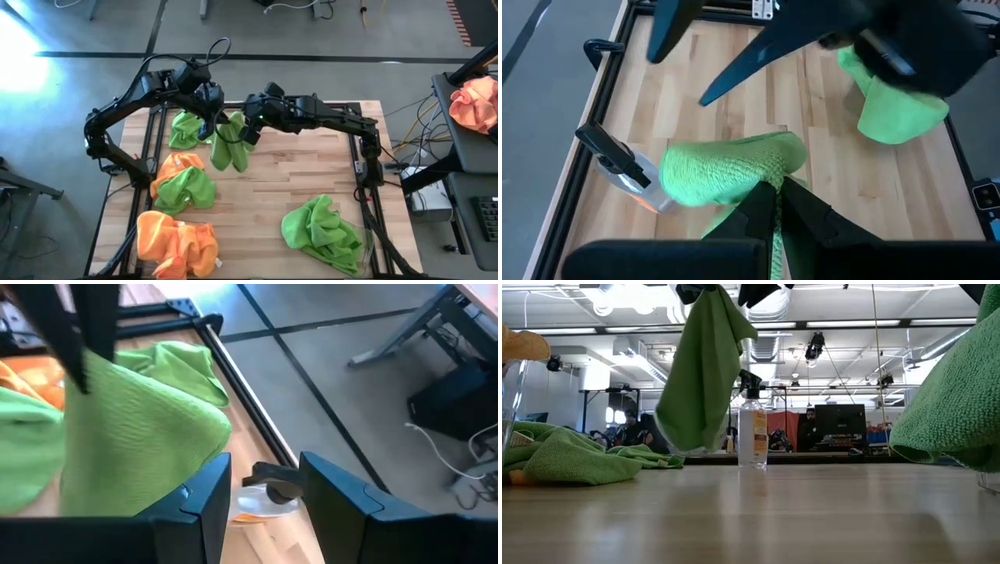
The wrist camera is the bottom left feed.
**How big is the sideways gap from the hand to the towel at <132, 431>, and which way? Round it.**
Left: 6 centimeters

